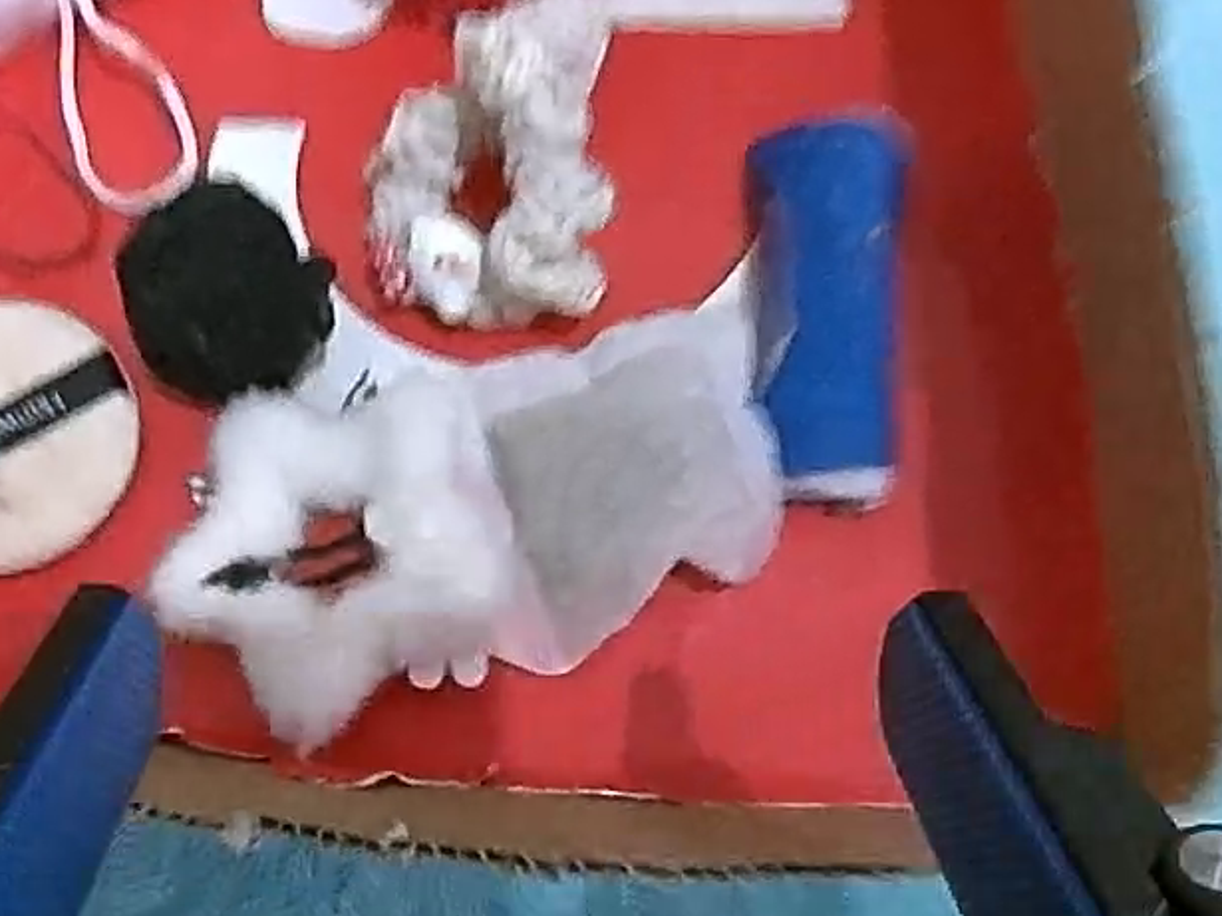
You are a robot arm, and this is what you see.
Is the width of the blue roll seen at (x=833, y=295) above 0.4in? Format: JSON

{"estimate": true}

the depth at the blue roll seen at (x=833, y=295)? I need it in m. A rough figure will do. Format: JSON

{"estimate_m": 0.21}

